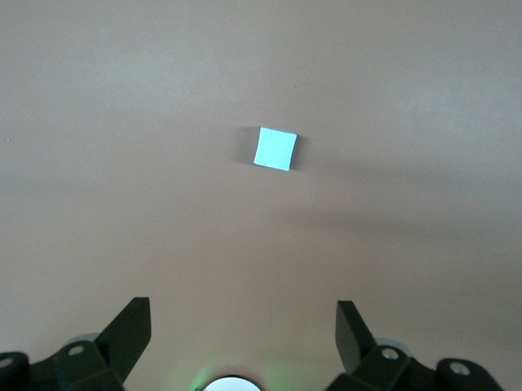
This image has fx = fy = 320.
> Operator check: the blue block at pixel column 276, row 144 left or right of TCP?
Right.
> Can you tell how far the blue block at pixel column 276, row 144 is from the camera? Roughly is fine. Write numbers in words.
Fifty centimetres.
